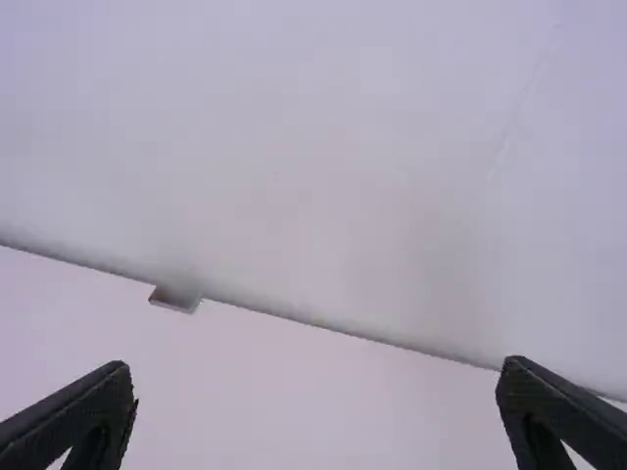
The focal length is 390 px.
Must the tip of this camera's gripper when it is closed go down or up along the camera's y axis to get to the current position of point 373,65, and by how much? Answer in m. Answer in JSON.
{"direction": "up", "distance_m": 0.187}

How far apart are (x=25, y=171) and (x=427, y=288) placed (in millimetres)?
532

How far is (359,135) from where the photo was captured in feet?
1.23

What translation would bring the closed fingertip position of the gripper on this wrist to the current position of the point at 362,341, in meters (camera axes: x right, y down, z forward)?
(0.064, 0.102, 0.422)

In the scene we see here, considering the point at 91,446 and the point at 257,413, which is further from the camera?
the point at 257,413

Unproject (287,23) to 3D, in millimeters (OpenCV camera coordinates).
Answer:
(-23, -186, 329)

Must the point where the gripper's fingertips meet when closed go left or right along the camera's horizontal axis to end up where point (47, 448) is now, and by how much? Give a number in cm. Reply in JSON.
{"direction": "left", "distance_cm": 4.7}

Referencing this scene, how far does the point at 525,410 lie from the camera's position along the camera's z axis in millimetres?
83

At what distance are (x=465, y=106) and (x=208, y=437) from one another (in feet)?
1.34

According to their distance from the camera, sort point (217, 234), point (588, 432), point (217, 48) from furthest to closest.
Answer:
point (217, 234) → point (217, 48) → point (588, 432)

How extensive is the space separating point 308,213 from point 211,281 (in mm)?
192

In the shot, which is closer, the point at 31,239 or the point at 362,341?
the point at 362,341

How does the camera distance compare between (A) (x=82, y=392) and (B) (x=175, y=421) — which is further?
(B) (x=175, y=421)

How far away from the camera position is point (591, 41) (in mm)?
295

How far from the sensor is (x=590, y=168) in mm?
350

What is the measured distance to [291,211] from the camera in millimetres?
443

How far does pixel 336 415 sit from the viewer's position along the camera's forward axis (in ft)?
1.42

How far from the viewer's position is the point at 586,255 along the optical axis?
1.312 ft

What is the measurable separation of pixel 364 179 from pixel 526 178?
155 millimetres

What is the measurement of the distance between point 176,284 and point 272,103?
0.31 metres

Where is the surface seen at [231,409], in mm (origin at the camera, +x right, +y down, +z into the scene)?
(-91, 187, 420)

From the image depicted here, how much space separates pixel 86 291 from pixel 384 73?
456mm

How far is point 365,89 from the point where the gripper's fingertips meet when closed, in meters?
0.31

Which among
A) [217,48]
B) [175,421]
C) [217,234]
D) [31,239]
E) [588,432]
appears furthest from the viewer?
[31,239]

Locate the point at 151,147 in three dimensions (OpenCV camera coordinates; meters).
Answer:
(-0.184, -0.104, 0.431)

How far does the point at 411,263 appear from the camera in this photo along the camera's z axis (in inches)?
17.77

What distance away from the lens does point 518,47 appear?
0.31 metres
